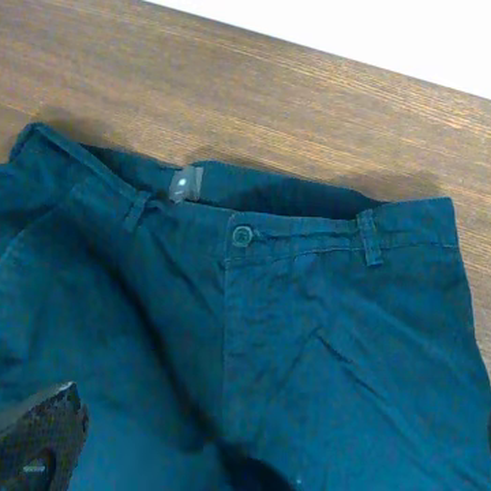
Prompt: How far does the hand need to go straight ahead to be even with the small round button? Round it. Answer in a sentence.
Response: In the pointing direction, the distance still to close between the jaws and the small round button is 26 cm.

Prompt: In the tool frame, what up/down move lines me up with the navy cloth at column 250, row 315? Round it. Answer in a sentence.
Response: In the gripper's own frame, the vertical correction needed to align with the navy cloth at column 250, row 315 is 13 cm down.

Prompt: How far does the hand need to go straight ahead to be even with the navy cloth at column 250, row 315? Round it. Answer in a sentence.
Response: In the pointing direction, the distance still to close between the jaws and the navy cloth at column 250, row 315 is 23 cm.

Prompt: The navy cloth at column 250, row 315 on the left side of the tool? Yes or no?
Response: Yes

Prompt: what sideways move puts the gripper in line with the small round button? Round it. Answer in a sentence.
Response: Relative to the jaws, the side-to-side position of the small round button is 4 cm left.

